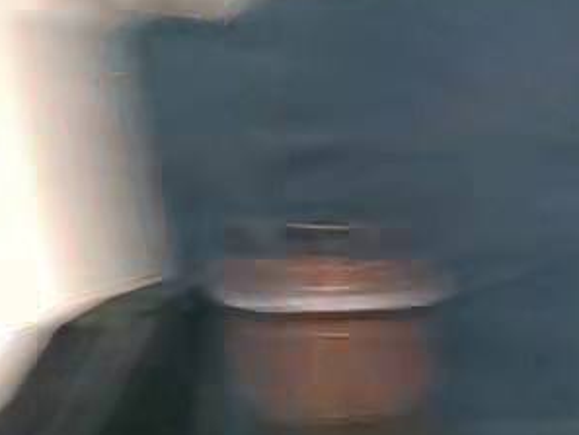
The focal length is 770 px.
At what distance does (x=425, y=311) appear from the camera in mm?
231

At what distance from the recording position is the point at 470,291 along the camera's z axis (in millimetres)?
230

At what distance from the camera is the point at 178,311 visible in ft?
0.28

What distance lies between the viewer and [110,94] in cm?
32.8
